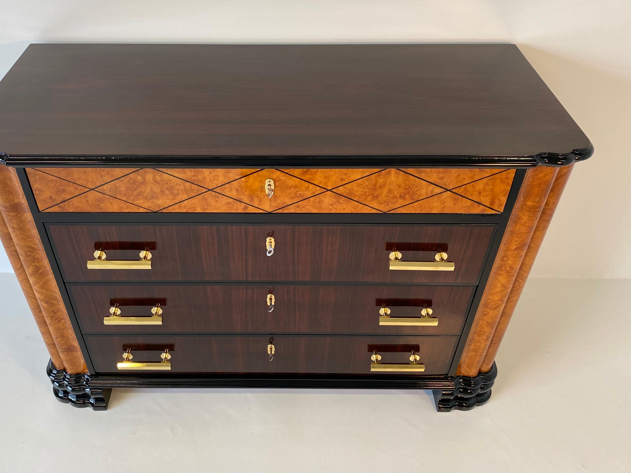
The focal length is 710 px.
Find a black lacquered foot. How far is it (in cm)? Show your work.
Position in the image: (466, 392)
Opposite edges: (435, 406), (497, 374)
Apparent span = √((497 - 435)² + (406 - 374)²) = 70 px
True span ≈ 17.1 cm
Depth = focal length × true span / apparent span = 710 × 17.1 / 70 = 173.4 cm
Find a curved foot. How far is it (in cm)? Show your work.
Position in the image: (76, 389)
Opposite edges: (45, 372), (108, 404)
Apparent span = √((108 - 45)² + (404 - 372)²) = 71 px
True span ≈ 17.3 cm
Depth = focal length × true span / apparent span = 710 × 17.3 / 71 = 173.0 cm
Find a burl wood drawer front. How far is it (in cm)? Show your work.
Position in the image: (279, 196)
Opposite edges: (33, 189), (507, 193)
Apparent span = √((507 - 33)² + (193 - 189)²) = 474 px
True span ≈ 89.2 cm
Depth = focal length × true span / apparent span = 710 × 89.2 / 474 = 133.6 cm
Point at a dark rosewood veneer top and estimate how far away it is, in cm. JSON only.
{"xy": [272, 109], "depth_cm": 139.7}
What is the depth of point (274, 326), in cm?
159.2
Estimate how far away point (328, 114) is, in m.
1.376
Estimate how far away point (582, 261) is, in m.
2.087
